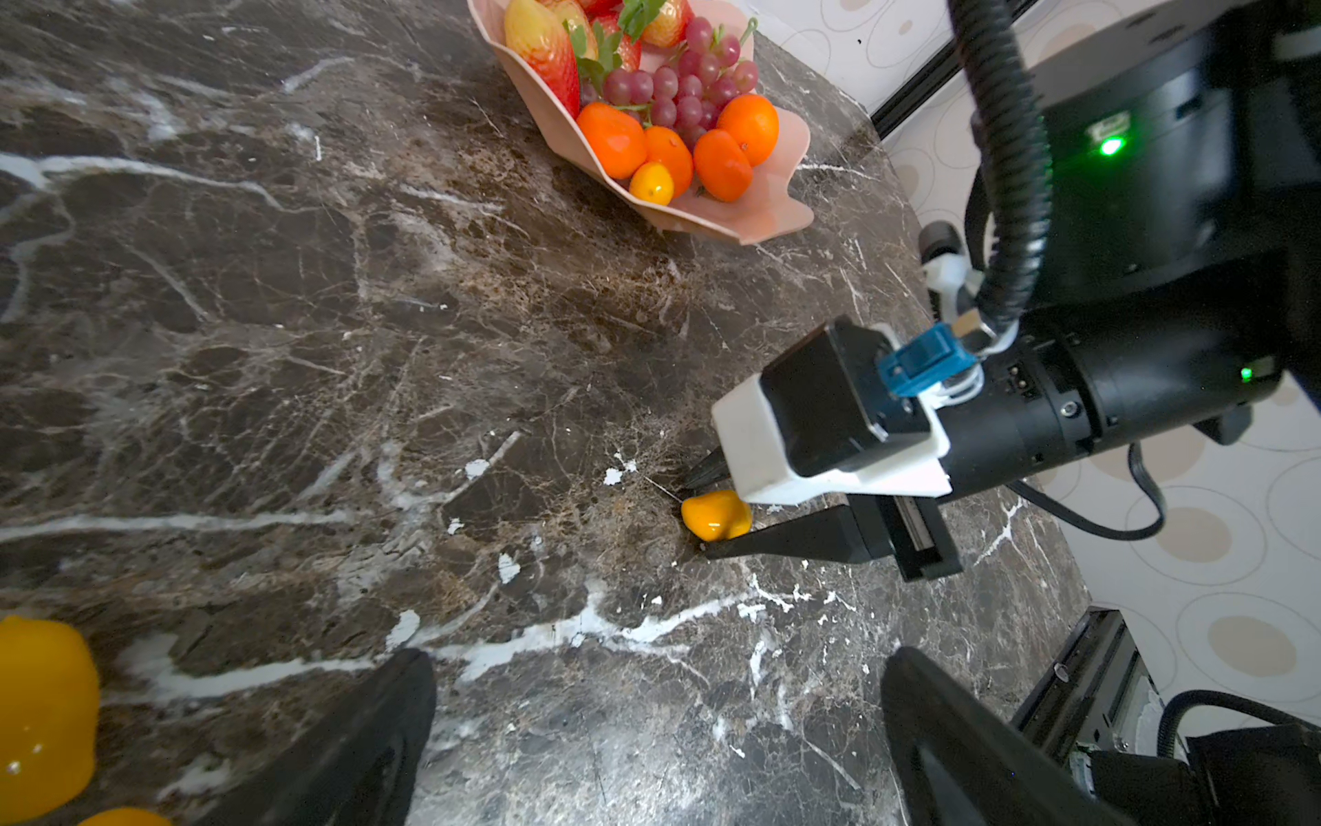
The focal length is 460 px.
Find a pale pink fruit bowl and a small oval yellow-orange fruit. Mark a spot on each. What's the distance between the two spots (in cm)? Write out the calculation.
Pale pink fruit bowl: at (764, 216), depth ≈ 30.3 cm
Small oval yellow-orange fruit: at (717, 514), depth ≈ 22.9 cm
Gap across the image ≈ 17.2 cm
Depth gap = 30.3 − 22.9 = 7.4 cm
Distance = √(gap across the image² + depth gap²) = √(17.2² + 7.4²) = 18.7 cm
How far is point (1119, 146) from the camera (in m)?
0.120
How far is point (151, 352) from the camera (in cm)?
14.4
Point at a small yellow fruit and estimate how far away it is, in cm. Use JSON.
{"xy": [653, 184], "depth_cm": 26.2}
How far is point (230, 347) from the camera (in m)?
0.156
